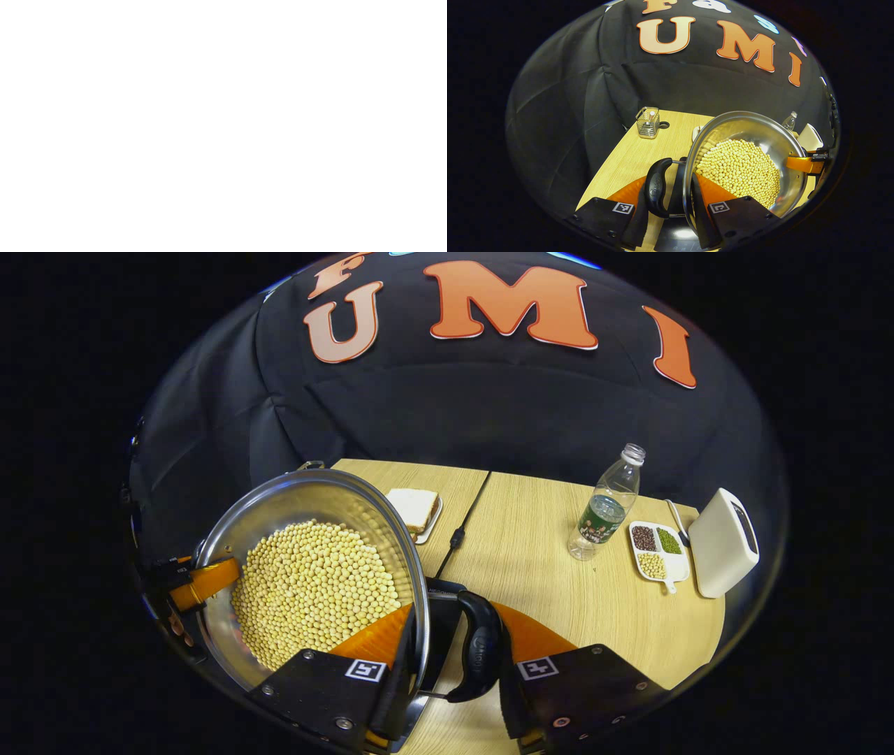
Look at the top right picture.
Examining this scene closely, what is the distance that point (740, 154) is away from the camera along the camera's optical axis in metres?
0.171

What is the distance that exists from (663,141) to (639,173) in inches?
6.41

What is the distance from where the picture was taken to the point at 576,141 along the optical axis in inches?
17.40

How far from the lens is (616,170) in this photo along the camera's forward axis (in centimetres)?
28.8

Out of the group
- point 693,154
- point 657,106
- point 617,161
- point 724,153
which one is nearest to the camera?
point 693,154

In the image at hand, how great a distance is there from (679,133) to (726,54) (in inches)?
18.73

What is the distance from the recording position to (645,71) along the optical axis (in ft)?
1.685

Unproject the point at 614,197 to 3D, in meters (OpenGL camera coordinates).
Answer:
(-0.048, -0.069, -0.070)

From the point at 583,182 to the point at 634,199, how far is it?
721 mm

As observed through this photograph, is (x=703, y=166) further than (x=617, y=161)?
No

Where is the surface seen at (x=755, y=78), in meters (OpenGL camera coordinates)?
(0.429, 0.284, -0.385)

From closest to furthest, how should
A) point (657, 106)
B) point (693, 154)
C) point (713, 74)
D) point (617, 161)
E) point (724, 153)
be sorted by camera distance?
1. point (693, 154)
2. point (724, 153)
3. point (617, 161)
4. point (713, 74)
5. point (657, 106)

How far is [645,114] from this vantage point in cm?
40.6

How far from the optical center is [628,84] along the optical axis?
579 millimetres

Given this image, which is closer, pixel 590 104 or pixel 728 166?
pixel 728 166

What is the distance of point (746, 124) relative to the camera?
18.1cm

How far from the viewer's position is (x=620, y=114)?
2.380 ft

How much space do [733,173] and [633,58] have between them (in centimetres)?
66.3

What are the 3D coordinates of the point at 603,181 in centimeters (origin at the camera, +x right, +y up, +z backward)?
(-19.1, -17.8, -24.5)

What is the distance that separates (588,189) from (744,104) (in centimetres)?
79.9

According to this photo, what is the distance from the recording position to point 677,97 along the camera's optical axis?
0.587m

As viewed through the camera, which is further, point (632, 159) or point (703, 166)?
point (632, 159)

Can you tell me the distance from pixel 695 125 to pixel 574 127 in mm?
620
